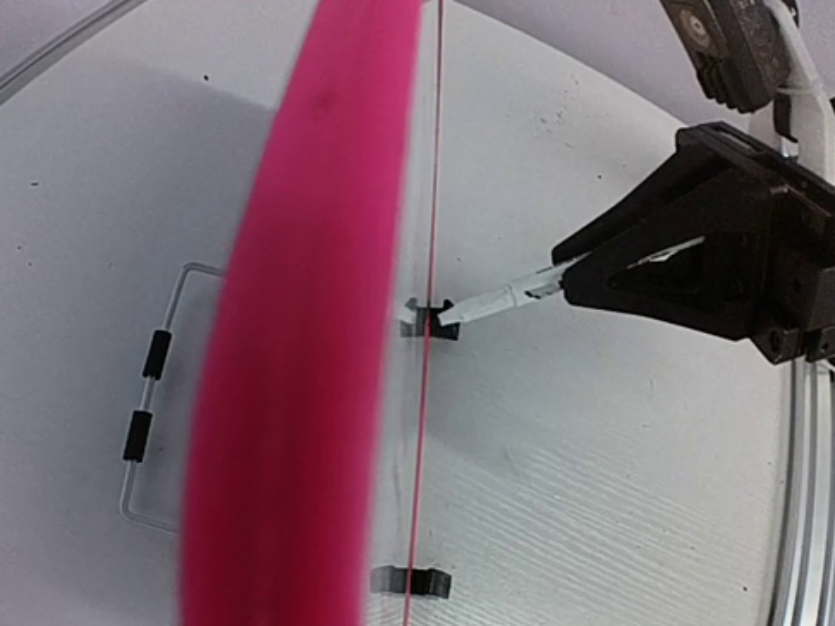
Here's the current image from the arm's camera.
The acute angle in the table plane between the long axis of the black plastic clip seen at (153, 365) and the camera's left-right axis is 85°.
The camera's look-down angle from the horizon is 55°.
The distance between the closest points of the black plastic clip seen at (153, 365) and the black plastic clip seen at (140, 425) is 22 mm.
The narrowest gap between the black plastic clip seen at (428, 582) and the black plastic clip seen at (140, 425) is 133 mm.
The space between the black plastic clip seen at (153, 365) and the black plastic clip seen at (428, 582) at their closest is 156 mm.
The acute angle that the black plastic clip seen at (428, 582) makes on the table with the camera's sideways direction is 3°.
